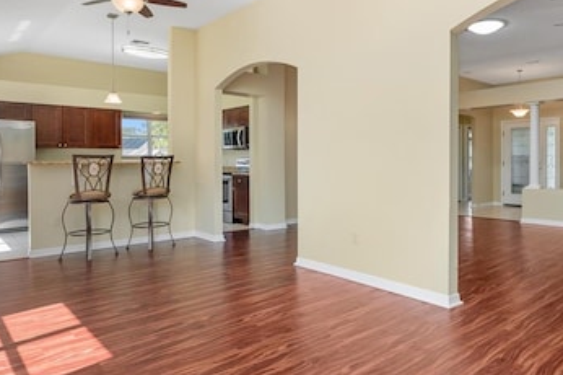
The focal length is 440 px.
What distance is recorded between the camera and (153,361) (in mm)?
2688

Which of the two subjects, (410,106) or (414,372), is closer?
(414,372)

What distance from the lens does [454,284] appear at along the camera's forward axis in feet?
11.3

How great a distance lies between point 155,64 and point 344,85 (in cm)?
591

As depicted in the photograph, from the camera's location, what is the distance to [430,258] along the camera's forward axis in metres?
3.54

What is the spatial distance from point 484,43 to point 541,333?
17.1 feet

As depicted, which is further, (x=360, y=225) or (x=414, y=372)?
(x=360, y=225)

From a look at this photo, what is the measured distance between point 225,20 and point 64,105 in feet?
13.7

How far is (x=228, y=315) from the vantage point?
3.39 meters

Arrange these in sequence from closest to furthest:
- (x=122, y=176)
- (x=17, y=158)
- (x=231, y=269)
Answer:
(x=231, y=269), (x=122, y=176), (x=17, y=158)

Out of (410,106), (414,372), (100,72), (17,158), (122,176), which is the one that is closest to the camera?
(414,372)

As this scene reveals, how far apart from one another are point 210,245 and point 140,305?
251cm

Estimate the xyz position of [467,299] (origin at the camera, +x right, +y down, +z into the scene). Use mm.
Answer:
(1585, 935, 3563)

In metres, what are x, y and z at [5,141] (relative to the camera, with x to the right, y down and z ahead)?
(-4.39, -0.78, 7.57)

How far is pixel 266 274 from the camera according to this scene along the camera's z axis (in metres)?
4.59

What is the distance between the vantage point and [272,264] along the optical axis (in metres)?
5.01

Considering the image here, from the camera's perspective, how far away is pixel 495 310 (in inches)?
129

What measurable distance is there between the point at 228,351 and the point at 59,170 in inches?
162

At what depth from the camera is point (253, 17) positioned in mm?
5460

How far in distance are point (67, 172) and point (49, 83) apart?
3561 mm

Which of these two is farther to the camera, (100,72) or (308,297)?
(100,72)

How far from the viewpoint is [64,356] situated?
283 centimetres

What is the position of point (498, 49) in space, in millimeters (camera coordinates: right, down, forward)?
(3702, -2338, 6887)
